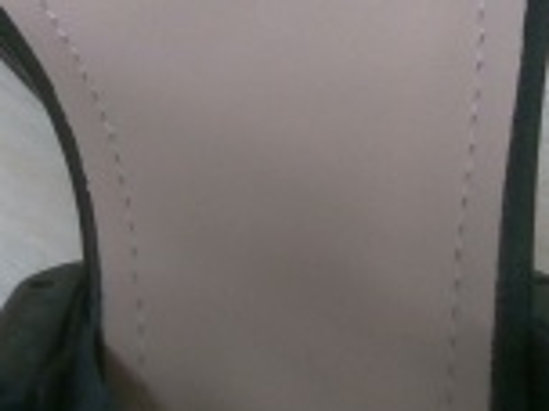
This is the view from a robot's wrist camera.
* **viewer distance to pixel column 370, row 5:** 7.9 centimetres.
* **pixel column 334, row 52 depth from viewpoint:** 7.9 centimetres.
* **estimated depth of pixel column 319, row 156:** 7.9 centimetres.
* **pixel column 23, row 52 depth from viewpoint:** 8.1 centimetres.
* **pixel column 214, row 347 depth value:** 8.0 centimetres.
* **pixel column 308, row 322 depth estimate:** 7.9 centimetres.
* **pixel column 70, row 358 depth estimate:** 7.8 centimetres.
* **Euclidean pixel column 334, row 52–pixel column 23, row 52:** 3.2 centimetres.
